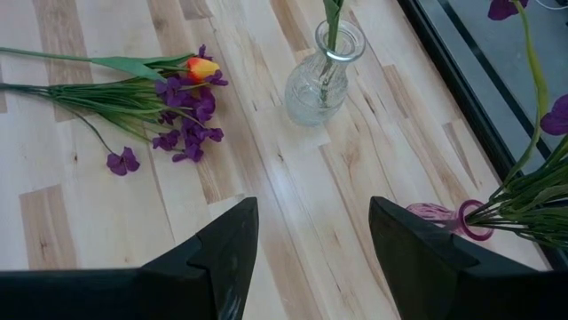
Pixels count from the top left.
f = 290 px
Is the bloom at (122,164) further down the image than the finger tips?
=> no
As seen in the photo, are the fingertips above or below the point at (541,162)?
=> below
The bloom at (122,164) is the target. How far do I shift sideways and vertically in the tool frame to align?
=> left 0.198 metres; down 0.061 metres
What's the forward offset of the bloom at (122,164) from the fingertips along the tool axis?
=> about 0.205 metres
